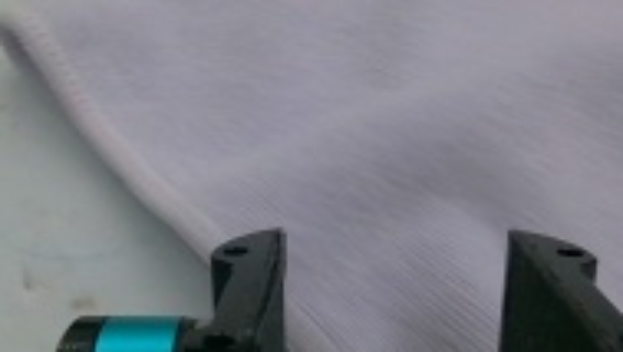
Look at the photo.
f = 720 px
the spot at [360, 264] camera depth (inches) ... 6.0
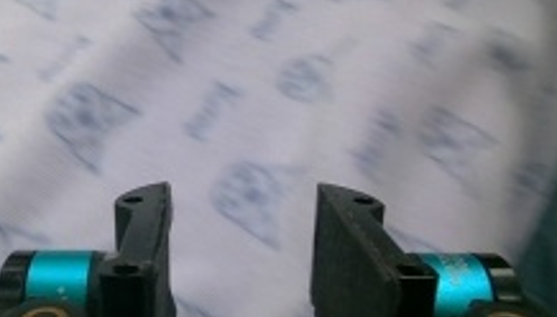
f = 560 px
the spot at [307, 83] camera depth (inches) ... 7.9
